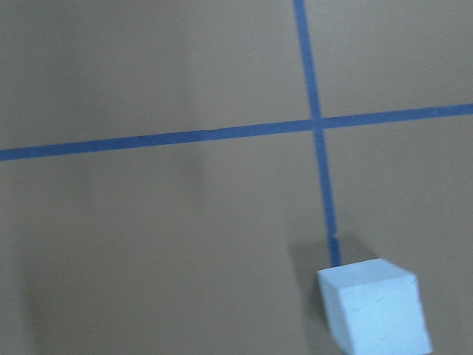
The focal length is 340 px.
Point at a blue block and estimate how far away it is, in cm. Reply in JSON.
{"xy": [372, 297], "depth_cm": 23.8}
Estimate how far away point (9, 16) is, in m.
0.279
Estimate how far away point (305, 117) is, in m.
0.285
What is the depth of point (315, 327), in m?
0.286
